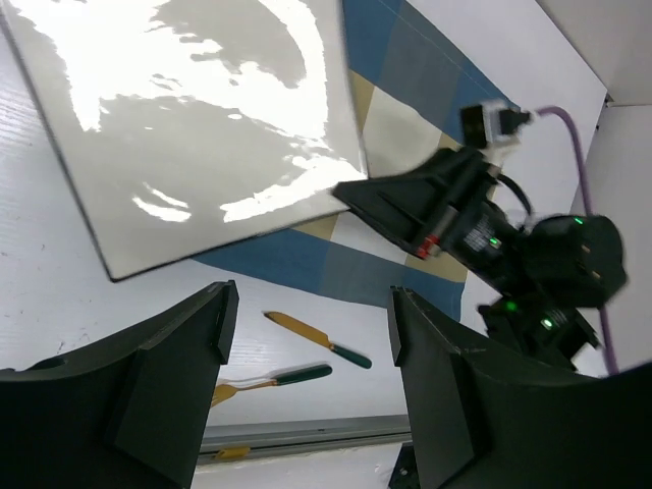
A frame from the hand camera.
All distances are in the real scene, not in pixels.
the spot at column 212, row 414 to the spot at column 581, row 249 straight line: 403 mm
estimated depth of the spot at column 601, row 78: 786 mm
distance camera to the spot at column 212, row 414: 453 mm
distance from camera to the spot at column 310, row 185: 320 mm
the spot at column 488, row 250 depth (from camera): 352 mm
